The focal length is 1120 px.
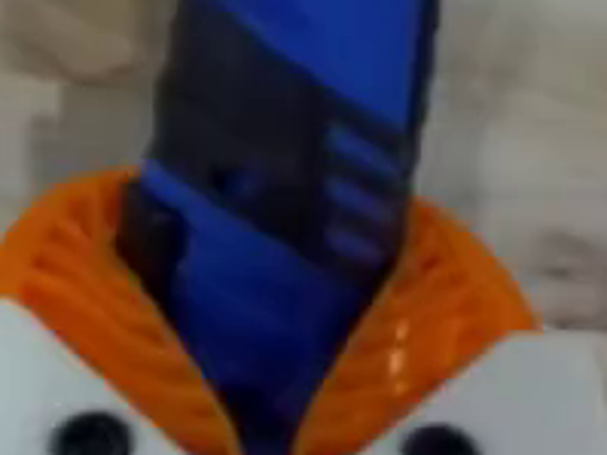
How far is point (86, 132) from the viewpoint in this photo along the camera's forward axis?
0.25 m

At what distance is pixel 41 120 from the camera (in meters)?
0.25

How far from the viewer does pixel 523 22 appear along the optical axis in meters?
0.27

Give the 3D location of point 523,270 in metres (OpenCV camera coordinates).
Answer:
(0.056, 0.011, 0.293)

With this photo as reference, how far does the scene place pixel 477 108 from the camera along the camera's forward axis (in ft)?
0.90

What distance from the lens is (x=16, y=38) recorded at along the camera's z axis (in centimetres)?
24.1

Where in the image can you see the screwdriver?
(288,80)

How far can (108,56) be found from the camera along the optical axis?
9.72 inches

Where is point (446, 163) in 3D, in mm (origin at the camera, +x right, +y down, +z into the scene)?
(35, -16, 277)

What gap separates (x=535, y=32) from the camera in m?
0.27

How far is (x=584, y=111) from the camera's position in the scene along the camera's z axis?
281mm
